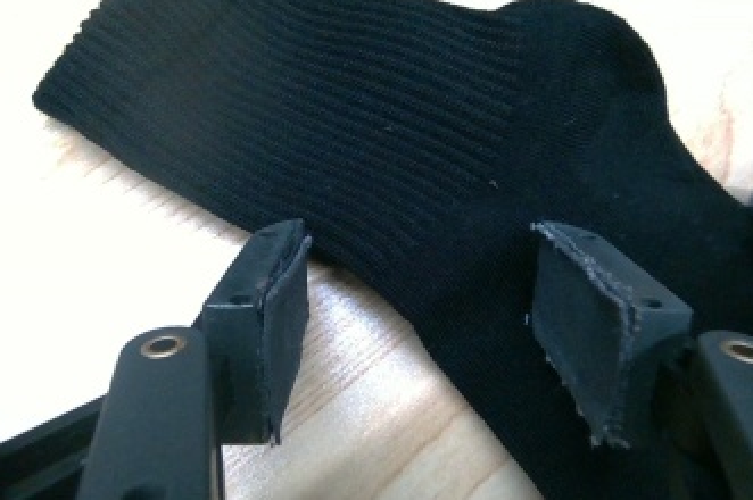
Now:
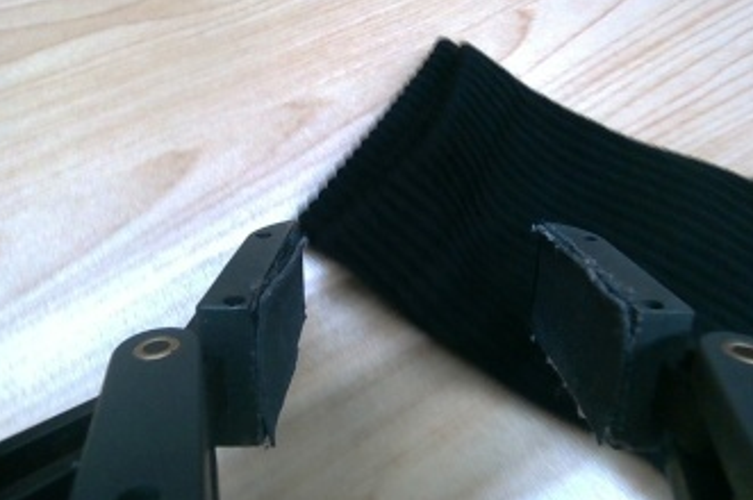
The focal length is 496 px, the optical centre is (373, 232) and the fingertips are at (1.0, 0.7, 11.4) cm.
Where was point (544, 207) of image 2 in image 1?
[271, 208]
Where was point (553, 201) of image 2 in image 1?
[309, 193]
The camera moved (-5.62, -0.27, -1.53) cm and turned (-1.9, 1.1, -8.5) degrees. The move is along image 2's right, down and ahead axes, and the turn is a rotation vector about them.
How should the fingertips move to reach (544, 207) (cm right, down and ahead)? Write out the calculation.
Match in image 1: (271, 208)
Lens distortion: small
Without the rotation = (271, 208) rotated by (1.9, -1.1, 8.5) degrees = (267, 176)
Disparity in x = 267 - 544 = -277 px
Pixels from centre = 267 - 373 = -106 px
Depth = (focal length * move right - pixels from centre * move ahead) / disparity = (496 * (-5.62) - (-106) * (-1.53)) / (-277) = (-2787.52 - 162.18) / (-277) = -2949.7 / (-277) = 10.6 cm
Right of the camera = (x - centre x) * depth / focal length = (544 - 373) * 10.6 / 496 = 3.7 cm
Down from the camera = (y - centre y) * depth / focal length = (207 - 232) * 10.6 / 496 = -0.5 cm
Offset = (right, down, depth) - fingertips = (3.7, -0.5, 10.6) - (1.0, 0.7, 11.4) = (2.7, -1.2, -0.8) cm
Between the fingers? maybe
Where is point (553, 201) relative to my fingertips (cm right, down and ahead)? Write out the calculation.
Match in image 1: (309, 193)
Lens distortion: small
Without the rotation = (309, 193) rotated by (1.9, -1.1, 8.5) degrees = (307, 167)
Disparity in x = 307 - 553 = -246 px
Pixels from centre = 307 - 373 = -66 px
Depth = (focal length * move right - pixels from centre * move ahead) / disparity = (496 * (-5.62) - (-66) * (-1.53)) / (-246) = (-2787.52 - 100.98) / (-246) = -2888.5 / (-246) = 11.7 cm
Right of the camera = (x - centre x) * depth / focal length = (553 - 373) * 11.7 / 496 = 4.2 cm
Down from the camera = (y - centre y) * depth / focal length = (201 - 232) * 11.7 / 496 = -0.7 cm
Offset = (right, down, depth) - fingertips = (4.2, -0.7, 11.7) - (1.0, 0.7, 11.4) = (3.2, -1.4, 0.3) cm
Between the fingers? maybe
